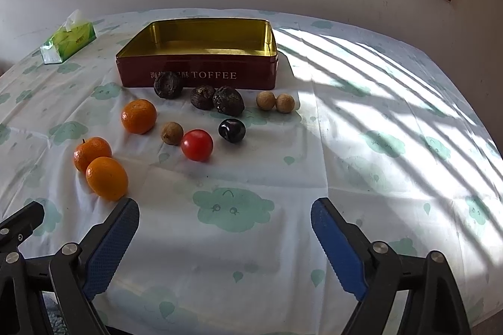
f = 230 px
> Determine whether the red tomato at (196,143) is narrower than 1.6 inches. Write 1 for yes and 0 for no.
1
> Please compute the straight-line distance between the green tissue box at (76,33) and the red tomato at (196,143). (in inches) Answer in a sentence.
Measured point to point, the green tissue box at (76,33) and the red tomato at (196,143) are 19.4 inches apart.
> which one closer to camera, the green tissue box at (76,33) or the red tomato at (196,143)? Answer in a sentence.
In the comparison between the green tissue box at (76,33) and the red tomato at (196,143), the closer to the camera is the red tomato.
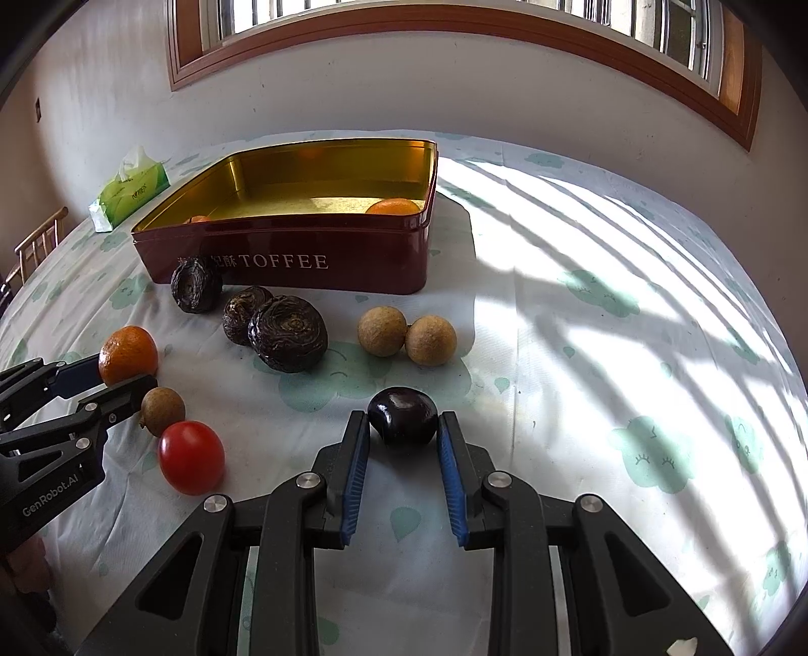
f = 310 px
> Please compute the straight-line distance between the tomato at (189,449) and the dark wrinkled fruit at (287,333). (in inches) Answer in a sentence.
Measured point to point, the tomato at (189,449) and the dark wrinkled fruit at (287,333) are 2.6 inches apart.
> which one closer to camera, the dark wrinkled fruit at (287,333) or the tomato at (189,449)? Answer in a sentence.
In the comparison between the dark wrinkled fruit at (287,333) and the tomato at (189,449), the closer to the camera is the tomato.
